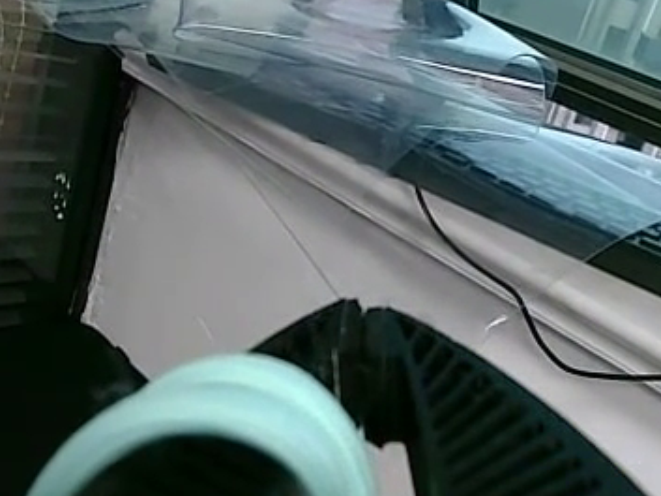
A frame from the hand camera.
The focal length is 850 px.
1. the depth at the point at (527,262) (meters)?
0.514 meters
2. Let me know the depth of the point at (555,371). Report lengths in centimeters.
51.4 centimeters
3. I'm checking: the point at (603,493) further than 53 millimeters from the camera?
yes
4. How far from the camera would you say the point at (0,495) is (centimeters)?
64.4 centimeters
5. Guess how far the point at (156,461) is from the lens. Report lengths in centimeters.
9.7 centimeters
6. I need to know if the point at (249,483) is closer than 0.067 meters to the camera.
no
